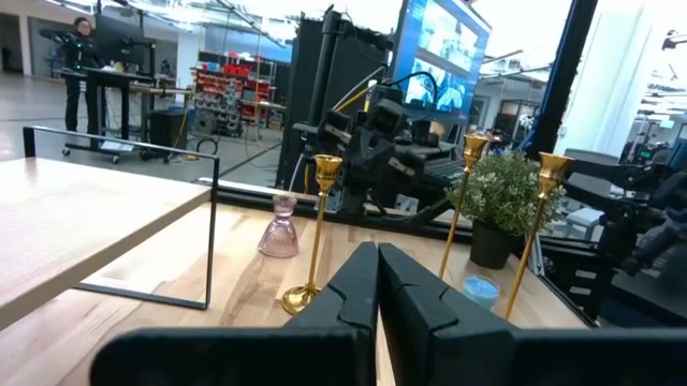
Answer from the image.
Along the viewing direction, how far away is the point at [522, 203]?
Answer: 583mm.
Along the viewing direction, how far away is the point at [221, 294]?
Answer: 454mm.
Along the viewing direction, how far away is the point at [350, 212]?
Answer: 803mm.
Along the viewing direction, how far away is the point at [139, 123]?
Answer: 3858mm.
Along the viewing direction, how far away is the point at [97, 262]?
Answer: 213mm.
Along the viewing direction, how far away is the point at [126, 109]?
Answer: 3599mm.
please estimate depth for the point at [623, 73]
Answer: 2843mm.
